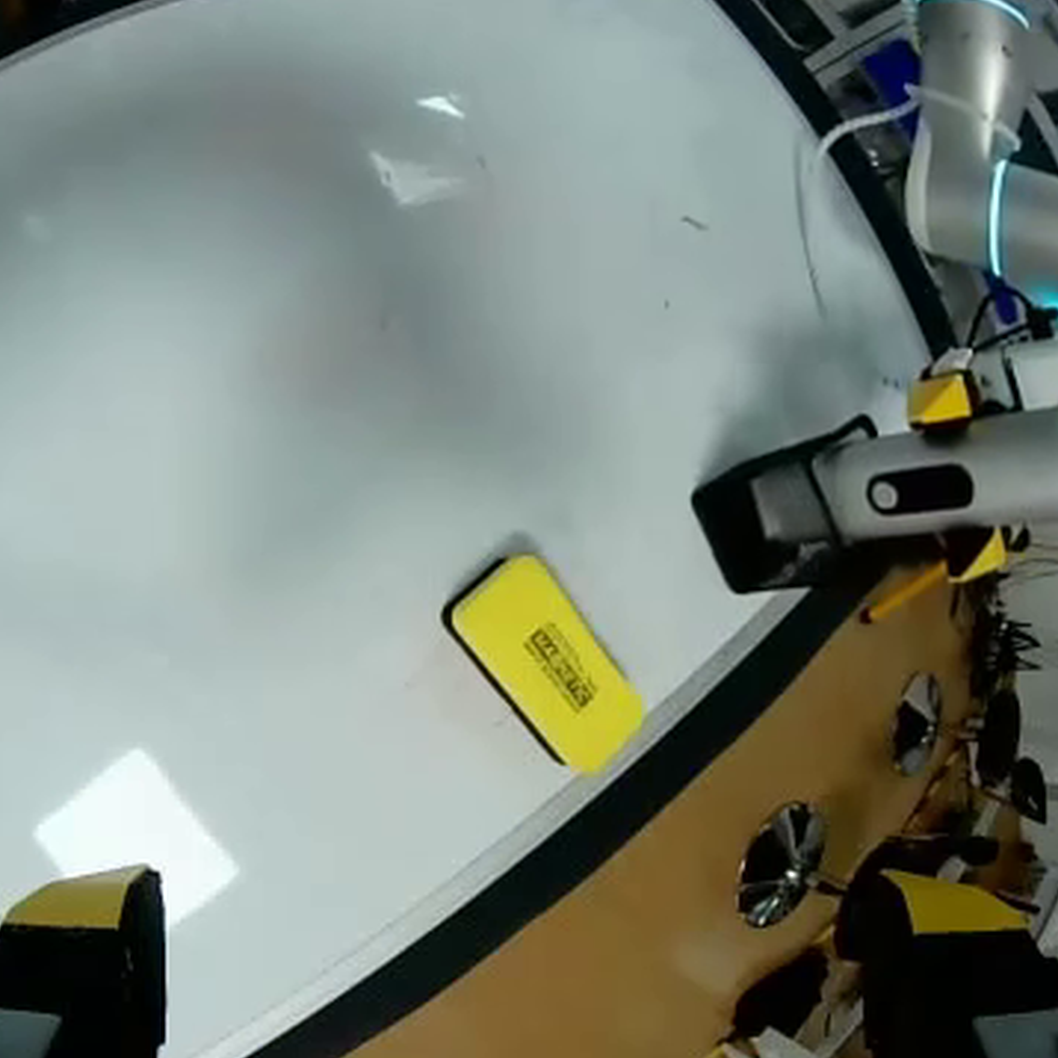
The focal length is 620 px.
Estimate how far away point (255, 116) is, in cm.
24.0
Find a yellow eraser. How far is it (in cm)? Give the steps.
Position in the image: (515, 622)
Edge pixels: (506, 700), (592, 632)
Size in pixels = sqrt((592 - 506)^2 + (700 - 632)^2) = 110 px
Physical size: about 5.3 cm
Depth = focal length * physical size / size in pixels = 620 * 5.3 / 110 = 29.9 cm
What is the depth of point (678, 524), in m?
0.36
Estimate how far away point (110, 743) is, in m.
0.23
